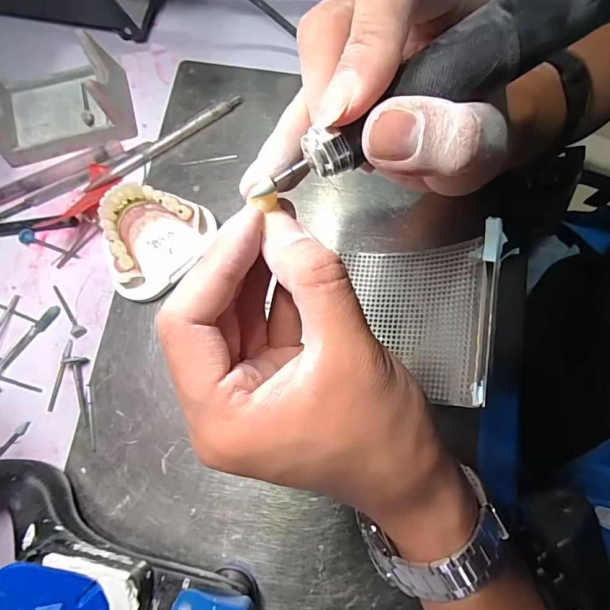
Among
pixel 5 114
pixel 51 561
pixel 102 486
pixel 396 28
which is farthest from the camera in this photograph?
pixel 5 114

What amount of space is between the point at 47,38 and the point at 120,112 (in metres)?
0.122

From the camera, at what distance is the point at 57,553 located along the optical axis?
212 millimetres

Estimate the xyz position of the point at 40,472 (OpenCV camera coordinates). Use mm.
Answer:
(-163, 105, 247)

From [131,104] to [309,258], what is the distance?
0.922 feet

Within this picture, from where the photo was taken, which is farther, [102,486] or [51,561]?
[102,486]

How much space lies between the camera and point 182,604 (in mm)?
197

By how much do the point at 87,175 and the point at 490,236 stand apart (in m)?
0.299

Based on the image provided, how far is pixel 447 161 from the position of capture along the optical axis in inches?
4.65

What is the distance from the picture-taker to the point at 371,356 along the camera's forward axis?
12.1 centimetres

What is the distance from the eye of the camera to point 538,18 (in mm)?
116

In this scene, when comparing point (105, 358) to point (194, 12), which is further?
point (194, 12)

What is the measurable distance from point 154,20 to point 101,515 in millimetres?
387

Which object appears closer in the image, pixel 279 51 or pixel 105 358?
pixel 105 358

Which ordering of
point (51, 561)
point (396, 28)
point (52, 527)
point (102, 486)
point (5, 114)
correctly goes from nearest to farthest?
1. point (396, 28)
2. point (51, 561)
3. point (52, 527)
4. point (102, 486)
5. point (5, 114)

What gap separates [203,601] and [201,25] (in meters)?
0.420

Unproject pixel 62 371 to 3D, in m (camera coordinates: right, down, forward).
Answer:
(-0.166, 0.047, 0.278)

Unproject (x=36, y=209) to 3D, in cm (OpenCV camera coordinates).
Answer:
(-20.1, -7.1, 31.1)

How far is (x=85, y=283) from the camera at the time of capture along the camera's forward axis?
294 mm

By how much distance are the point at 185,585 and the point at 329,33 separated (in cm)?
27.2

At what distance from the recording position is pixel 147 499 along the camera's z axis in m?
0.249

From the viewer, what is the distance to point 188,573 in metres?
0.219

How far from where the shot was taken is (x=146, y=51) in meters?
0.340
